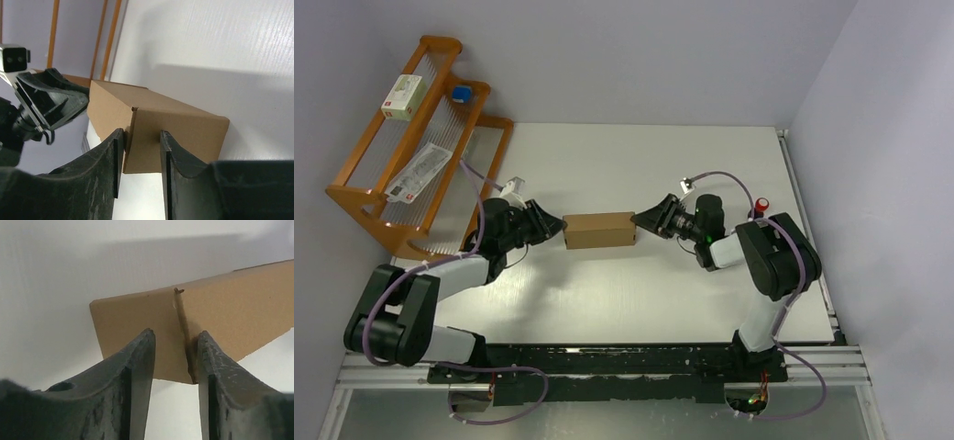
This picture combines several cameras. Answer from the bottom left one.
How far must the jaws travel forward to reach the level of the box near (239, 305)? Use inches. 1.1 inches.
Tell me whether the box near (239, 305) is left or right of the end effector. Right.
